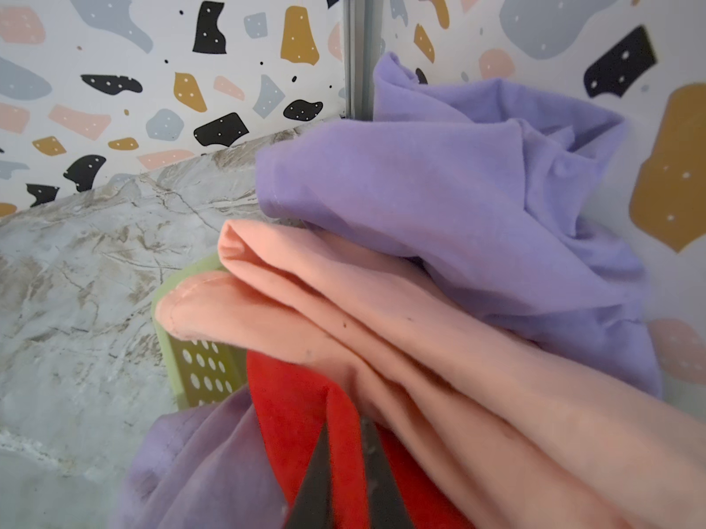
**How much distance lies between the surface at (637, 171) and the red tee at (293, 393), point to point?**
17.6 cm.

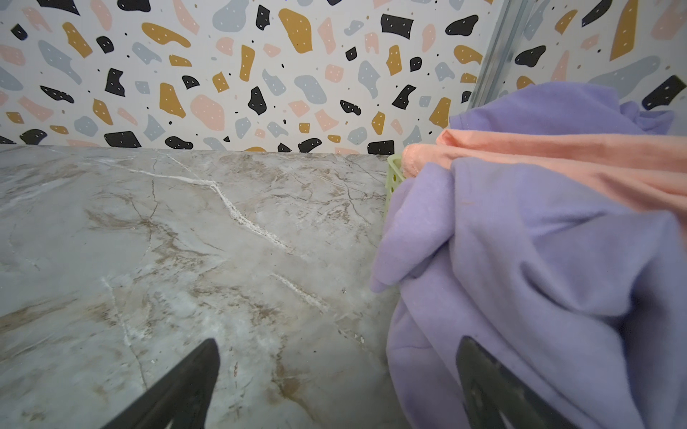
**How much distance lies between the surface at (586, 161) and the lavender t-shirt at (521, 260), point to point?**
13.5 cm.

